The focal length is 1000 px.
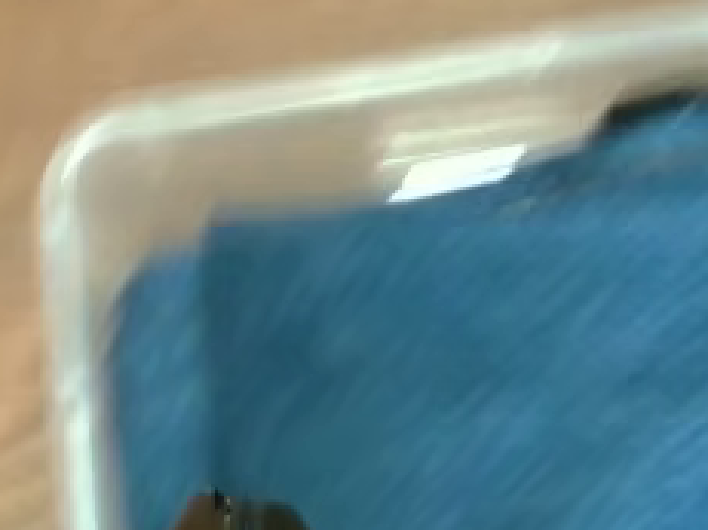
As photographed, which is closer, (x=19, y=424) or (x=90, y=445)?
(x=90, y=445)

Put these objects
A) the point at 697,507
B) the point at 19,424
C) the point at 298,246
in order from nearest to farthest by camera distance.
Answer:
the point at 697,507 → the point at 298,246 → the point at 19,424

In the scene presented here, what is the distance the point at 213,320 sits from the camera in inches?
10.16

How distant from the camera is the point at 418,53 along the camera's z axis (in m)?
0.42

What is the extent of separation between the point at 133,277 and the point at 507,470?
109 millimetres

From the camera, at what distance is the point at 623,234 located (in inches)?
9.87

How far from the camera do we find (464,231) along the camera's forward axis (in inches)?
10.07

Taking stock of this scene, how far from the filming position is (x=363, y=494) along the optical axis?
23.8cm

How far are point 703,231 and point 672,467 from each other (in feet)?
0.18

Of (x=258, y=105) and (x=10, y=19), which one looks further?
(x=10, y=19)

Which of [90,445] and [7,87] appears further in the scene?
[7,87]

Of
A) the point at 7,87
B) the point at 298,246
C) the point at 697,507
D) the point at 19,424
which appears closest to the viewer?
the point at 697,507

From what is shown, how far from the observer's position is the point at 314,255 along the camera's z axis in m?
0.26

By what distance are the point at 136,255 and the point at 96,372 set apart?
3.8cm

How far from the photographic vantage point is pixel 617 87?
284mm

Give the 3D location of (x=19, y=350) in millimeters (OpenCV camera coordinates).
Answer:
(-131, 33, 378)

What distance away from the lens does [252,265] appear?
0.26 meters

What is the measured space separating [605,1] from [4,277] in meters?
0.28

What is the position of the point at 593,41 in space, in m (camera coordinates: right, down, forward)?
(0.062, -0.060, 0.270)

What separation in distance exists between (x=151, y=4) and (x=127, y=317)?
0.688 feet

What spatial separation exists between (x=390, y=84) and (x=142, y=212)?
7.7cm

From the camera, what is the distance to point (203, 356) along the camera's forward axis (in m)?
0.26

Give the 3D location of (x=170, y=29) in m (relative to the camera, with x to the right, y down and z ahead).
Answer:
(-0.081, -0.103, 0.423)
